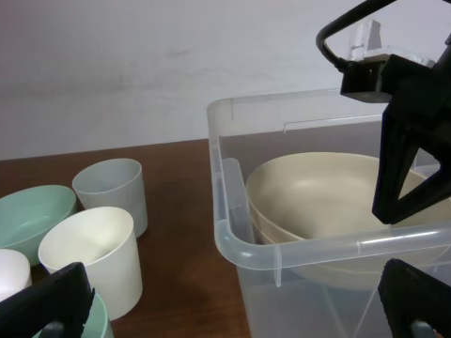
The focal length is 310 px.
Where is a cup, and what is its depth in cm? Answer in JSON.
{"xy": [109, 173], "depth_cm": 37.4}
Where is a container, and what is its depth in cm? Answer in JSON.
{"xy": [270, 127], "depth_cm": 39.5}
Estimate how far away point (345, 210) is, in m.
0.369
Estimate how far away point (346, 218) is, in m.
0.361
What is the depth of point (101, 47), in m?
0.521
